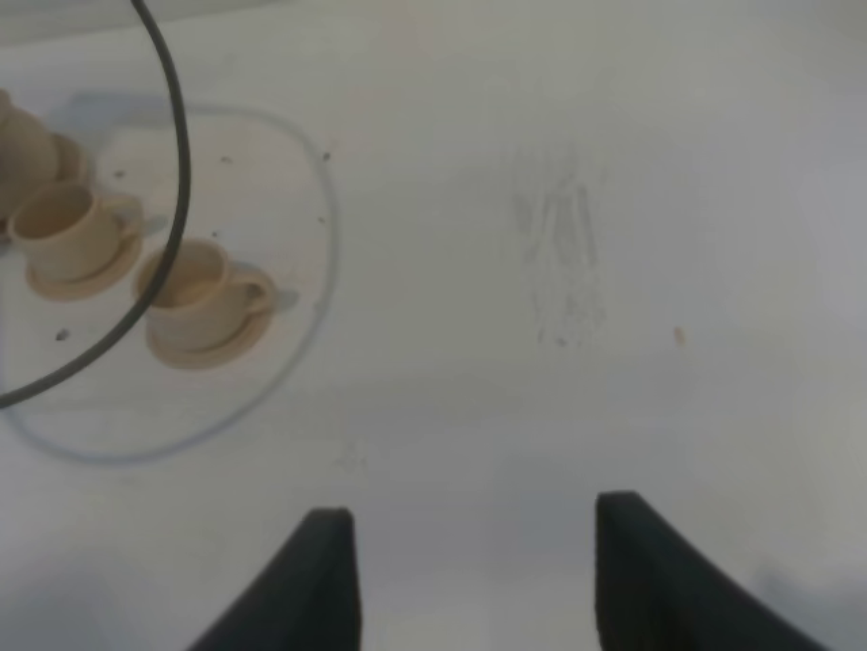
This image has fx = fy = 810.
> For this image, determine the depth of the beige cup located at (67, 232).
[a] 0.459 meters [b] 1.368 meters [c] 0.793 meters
a
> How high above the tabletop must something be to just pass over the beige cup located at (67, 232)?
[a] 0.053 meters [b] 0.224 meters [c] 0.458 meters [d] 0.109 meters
a
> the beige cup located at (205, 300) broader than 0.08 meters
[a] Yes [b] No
b
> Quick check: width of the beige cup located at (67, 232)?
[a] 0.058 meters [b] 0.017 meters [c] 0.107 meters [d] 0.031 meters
a
